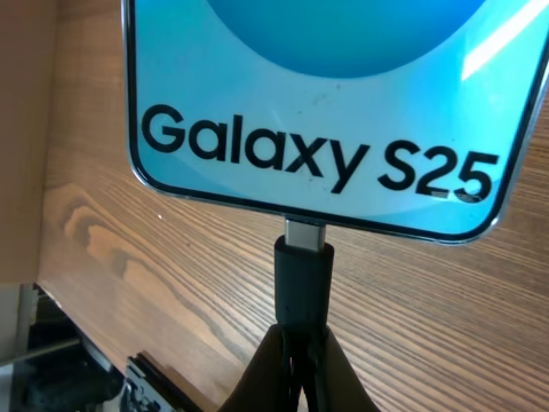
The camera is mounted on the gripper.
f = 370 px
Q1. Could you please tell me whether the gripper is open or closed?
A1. The gripper appears to be closed.

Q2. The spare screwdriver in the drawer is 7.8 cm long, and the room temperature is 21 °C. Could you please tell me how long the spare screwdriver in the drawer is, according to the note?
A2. 7.8 cm long

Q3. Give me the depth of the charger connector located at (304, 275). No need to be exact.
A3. 8 cm

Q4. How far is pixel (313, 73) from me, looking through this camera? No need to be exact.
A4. 6 cm

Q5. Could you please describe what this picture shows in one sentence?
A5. A black connector with a metal tip is at the bottom edge of a device whose bright blue screen reads "Galaxy S25", above a brown wood-grain surface.

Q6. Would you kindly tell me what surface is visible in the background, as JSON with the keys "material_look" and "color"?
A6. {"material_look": "wood grain", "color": "brown"}

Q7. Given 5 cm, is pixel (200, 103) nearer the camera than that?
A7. no

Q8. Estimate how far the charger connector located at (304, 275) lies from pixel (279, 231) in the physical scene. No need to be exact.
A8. 28 cm

